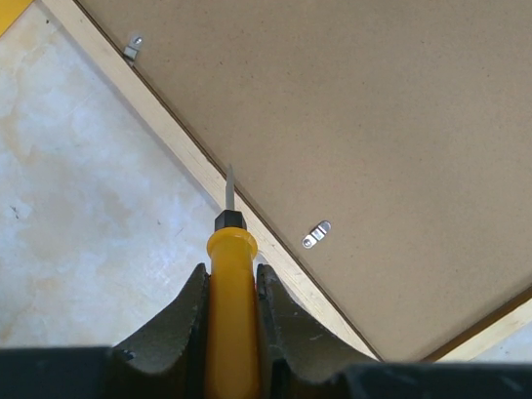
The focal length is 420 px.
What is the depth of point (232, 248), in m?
0.140
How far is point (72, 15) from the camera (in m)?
0.267
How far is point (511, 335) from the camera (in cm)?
31.0
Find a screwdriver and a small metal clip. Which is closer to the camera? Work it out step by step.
Screwdriver: at (230, 377), depth ≈ 10.0 cm
Small metal clip: at (322, 226), depth ≈ 28.9 cm
Comparison: 10.0 < 28.9
Closer to the camera: screwdriver
